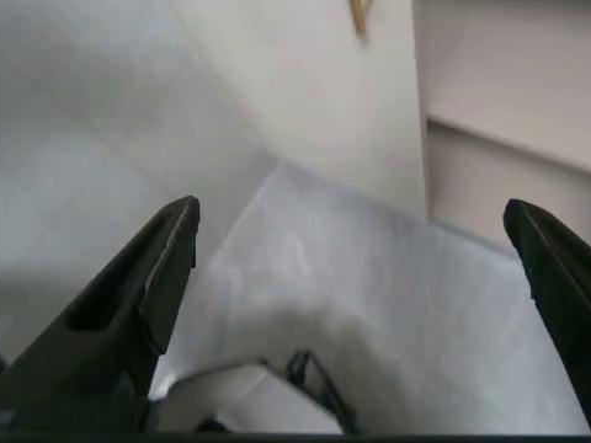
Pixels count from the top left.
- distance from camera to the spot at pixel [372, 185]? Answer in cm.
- Roughly 68.1 centimetres
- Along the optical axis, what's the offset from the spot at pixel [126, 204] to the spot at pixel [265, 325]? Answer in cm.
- Roughly 17.3 centimetres
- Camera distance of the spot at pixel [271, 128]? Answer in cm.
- Roughly 72.3 centimetres
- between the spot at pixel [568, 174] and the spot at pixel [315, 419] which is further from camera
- The spot at pixel [568, 174]
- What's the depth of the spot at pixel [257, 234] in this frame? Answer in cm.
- Roughly 101.1 centimetres
